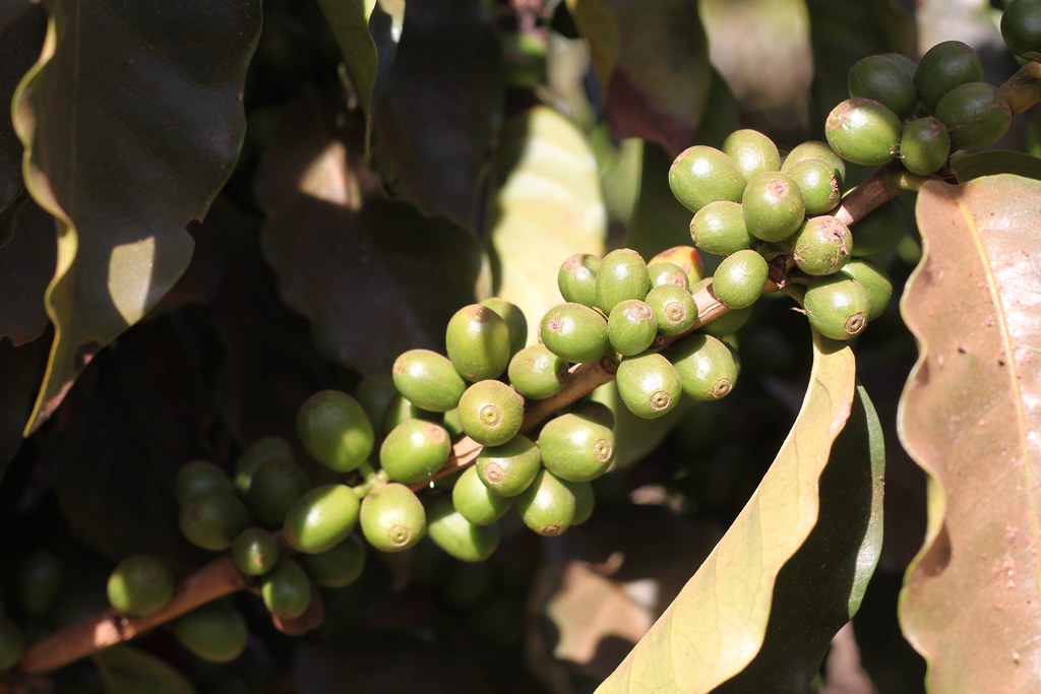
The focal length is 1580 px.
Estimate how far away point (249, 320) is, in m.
0.350
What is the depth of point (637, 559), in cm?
39.7
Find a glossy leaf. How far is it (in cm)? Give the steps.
Location: (357, 245)
Edge pixels: (280, 128), (434, 349)
Size in pixels = sqrt((434 - 280)^2 + (349 - 128)^2) = 269 px
Real size: about 5.5 cm
Distance = focal length * real size / size in pixels = 1580 * 5.5 / 269 = 32.3 cm
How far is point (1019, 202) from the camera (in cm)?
25.5
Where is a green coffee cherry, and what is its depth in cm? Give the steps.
Location: (335, 430)
Edge pixels: (310, 396), (360, 463)
Size in pixels = sqrt((360 - 310)^2 + (463 - 396)^2) = 84 px
Real size: about 1.4 cm
Distance = focal length * real size / size in pixels = 1580 * 1.4 / 84 = 26.3 cm
